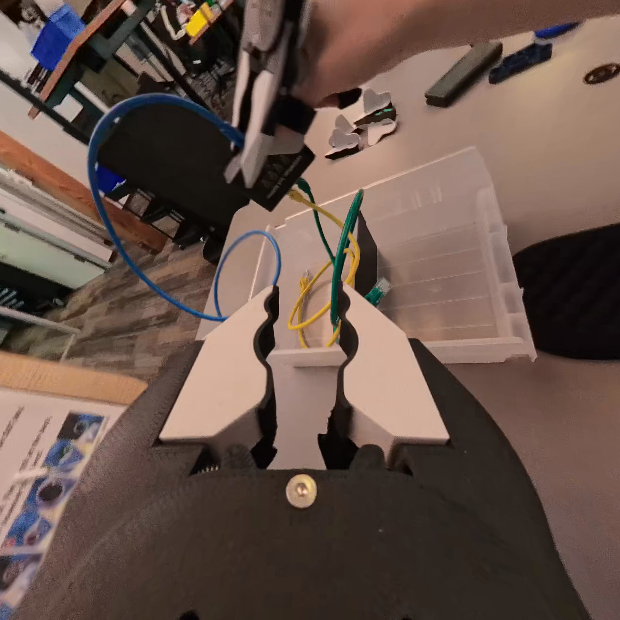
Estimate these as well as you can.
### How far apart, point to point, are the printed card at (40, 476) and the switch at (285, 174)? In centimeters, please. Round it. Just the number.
39

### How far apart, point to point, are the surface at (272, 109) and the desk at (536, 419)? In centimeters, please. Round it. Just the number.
36

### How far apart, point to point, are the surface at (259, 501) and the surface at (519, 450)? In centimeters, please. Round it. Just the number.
28

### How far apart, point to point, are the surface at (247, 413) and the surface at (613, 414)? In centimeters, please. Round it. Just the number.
30

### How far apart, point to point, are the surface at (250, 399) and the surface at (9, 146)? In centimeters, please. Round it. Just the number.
309

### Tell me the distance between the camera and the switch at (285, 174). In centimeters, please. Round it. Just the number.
29

